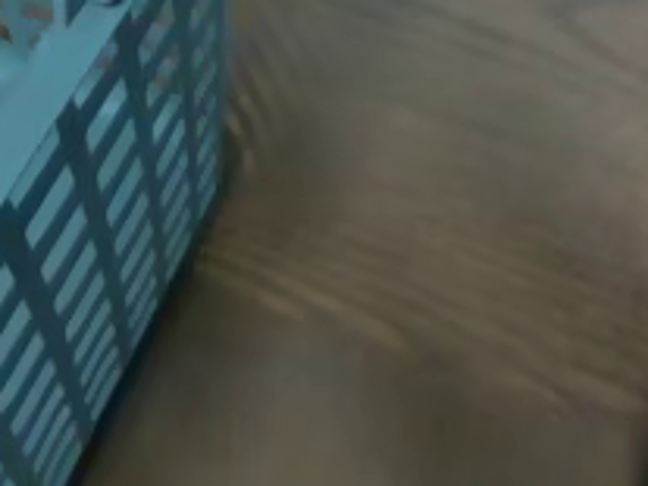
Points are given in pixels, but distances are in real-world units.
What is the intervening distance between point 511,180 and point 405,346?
11.7 centimetres

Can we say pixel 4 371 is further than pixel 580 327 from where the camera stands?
No

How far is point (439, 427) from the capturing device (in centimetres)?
48.8

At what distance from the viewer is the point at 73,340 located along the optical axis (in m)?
0.372

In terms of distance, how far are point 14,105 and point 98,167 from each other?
81mm

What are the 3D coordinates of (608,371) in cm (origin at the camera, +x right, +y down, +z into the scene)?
(14.1, 6.3, 50.0)

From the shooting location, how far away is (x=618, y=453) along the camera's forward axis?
48.1 centimetres

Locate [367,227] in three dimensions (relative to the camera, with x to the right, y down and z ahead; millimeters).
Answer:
(24, -9, 543)

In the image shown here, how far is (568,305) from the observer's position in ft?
1.703

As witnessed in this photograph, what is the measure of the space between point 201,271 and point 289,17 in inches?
7.10

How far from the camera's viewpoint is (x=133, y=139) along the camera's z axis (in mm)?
348

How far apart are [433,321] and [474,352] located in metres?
0.026

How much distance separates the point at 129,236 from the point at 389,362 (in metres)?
0.169

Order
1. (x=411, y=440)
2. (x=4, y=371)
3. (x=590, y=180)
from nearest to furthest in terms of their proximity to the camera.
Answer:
(x=4, y=371)
(x=411, y=440)
(x=590, y=180)

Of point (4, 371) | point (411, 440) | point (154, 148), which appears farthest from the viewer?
point (411, 440)

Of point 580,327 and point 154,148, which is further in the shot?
point 580,327

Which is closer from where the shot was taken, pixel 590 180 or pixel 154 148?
pixel 154 148

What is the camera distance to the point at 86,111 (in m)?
0.295

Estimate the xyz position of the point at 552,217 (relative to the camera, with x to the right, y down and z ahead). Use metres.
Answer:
(0.123, -0.014, 0.545)

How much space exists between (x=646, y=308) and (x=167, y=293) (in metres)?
0.244

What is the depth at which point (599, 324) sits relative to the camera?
0.513 meters

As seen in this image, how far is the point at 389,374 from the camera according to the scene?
0.502 metres

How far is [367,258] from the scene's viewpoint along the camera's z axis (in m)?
0.534
